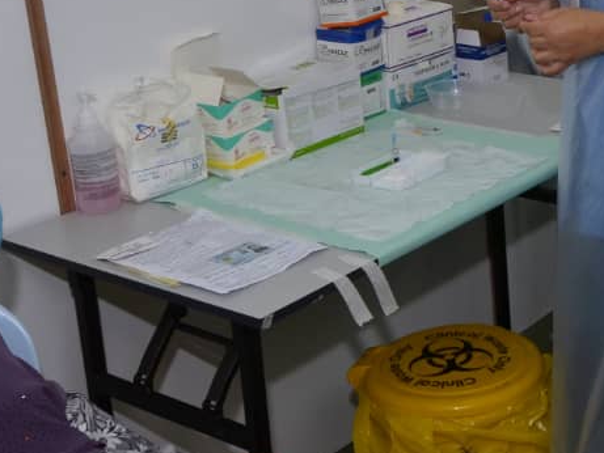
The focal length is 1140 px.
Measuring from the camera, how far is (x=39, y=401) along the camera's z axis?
146 centimetres

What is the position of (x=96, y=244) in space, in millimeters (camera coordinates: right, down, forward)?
(-369, 29, 2104)

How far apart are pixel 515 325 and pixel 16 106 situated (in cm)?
175

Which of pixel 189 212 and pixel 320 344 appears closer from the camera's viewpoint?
pixel 189 212

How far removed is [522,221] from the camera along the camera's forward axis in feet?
10.9

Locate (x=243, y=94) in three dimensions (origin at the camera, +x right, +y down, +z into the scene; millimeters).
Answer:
(-123, -276, 2378)

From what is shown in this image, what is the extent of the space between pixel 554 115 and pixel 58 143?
1098 mm

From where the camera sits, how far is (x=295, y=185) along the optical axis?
2.28 meters

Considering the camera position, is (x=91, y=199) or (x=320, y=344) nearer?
(x=91, y=199)

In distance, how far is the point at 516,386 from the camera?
2235 millimetres

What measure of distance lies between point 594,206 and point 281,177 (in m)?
0.64

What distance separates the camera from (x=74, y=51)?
2242 mm

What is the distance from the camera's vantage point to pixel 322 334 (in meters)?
2.79

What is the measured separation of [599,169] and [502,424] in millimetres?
529

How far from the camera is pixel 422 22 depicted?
8.81 ft

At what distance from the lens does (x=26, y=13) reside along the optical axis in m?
2.16

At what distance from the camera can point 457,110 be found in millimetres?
2664

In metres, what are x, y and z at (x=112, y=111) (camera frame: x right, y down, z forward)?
(-0.37, -0.23, 2.27)

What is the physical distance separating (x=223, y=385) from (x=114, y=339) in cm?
47

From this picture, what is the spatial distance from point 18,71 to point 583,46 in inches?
41.4

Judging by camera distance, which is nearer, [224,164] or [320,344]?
[224,164]
